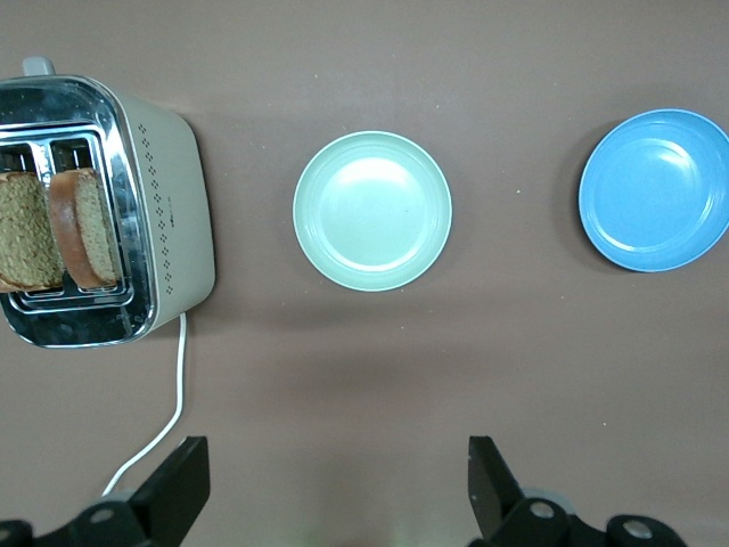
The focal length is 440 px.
Which direction, right or left, gets the toaster located at (112, 209) over to the mint-green plate located at (373, 210)? right
Is the mint-green plate located at (373, 210) thinner than 30 centimetres in width? yes
